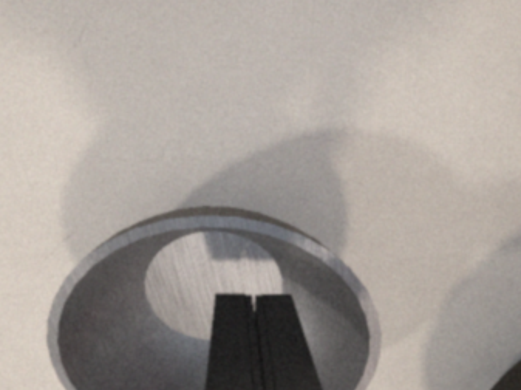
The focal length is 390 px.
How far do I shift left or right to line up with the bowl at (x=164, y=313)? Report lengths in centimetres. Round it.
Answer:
left: 3 cm
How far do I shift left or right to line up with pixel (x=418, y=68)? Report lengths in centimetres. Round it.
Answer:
right: 4 cm
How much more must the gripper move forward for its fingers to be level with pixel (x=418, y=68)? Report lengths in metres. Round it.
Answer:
0.02 m
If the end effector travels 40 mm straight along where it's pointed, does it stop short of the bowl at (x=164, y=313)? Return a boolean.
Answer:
false
